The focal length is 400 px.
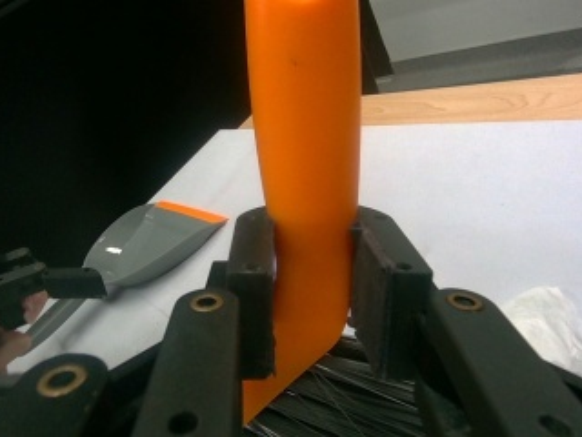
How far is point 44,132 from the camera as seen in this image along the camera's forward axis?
878 mm

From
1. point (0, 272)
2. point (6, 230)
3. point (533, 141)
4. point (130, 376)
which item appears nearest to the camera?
point (130, 376)

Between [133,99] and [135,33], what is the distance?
164 millimetres

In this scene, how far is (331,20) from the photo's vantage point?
8.0 cm

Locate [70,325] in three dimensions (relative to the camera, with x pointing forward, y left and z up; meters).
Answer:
(0.457, 0.264, -0.127)

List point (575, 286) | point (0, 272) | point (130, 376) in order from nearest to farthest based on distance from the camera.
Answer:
point (130, 376) → point (575, 286) → point (0, 272)

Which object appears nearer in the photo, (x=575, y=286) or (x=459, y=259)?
(x=575, y=286)

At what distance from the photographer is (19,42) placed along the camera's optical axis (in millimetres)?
825

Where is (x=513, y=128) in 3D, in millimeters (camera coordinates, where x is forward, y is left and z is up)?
(344, -190, 77)

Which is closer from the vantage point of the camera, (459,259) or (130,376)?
(130,376)

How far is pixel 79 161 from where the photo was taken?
93.7 centimetres

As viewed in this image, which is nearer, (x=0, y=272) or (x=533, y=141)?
(x=0, y=272)

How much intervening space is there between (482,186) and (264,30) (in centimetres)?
28.0

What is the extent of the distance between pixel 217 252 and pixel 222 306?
0.363 m

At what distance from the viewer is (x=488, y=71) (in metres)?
1.545

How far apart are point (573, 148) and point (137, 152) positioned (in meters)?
0.970

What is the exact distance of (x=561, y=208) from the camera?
0.881 feet

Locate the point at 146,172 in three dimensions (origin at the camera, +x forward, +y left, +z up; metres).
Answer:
(1.062, 0.395, 0.126)

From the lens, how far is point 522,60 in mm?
1506

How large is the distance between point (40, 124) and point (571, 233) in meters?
0.994

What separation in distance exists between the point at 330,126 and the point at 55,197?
3.291 feet

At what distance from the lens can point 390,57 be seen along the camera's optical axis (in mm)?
1875

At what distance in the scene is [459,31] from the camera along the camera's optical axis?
64.91 inches
